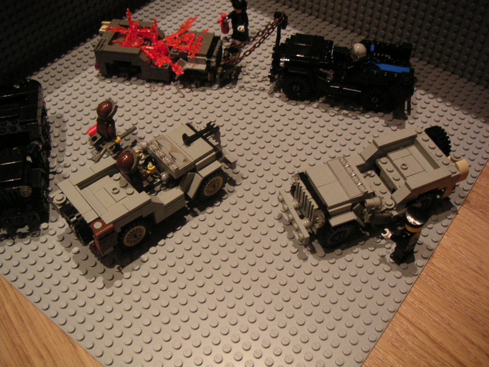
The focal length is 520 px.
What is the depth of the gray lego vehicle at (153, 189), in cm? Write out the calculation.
Opposite edges: (67, 223), (219, 127)
Real span ≈ 12.2 cm
Span in pixels = √((219 − 67)² + (223 − 127)²) = 180 px
Distance from the camera = focal length × real span / span in pixels = 520 × 12.2 / 180 = 35.2 cm
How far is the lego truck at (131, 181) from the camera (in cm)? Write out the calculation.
Opposite edges: (69, 225), (219, 130)
Real span ≈ 12.1 cm
Span in pixels = √((219 − 69)² + (225 − 130)²) = 178 px
Distance from the camera = focal length × real span / span in pixels = 520 × 12.1 / 178 = 35.3 cm
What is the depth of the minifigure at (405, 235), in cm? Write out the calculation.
Opposite edges: (427, 215), (389, 257)
Real span ≈ 3.6 cm
Span in pixels = √((427 − 389)² + (257 − 215)²) = 57 px
Distance from the camera = focal length × real span / span in pixels = 520 × 3.6 / 57 = 32.8 cm
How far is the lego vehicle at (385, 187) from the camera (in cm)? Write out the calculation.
Opposite edges: (292, 226), (461, 155)
Real span ≈ 12.4 cm
Span in pixels = √((461 − 292)² + (226 − 155)²) = 183 px
Distance from the camera = focal length × real span / span in pixels = 520 × 12.4 / 183 = 35.2 cm
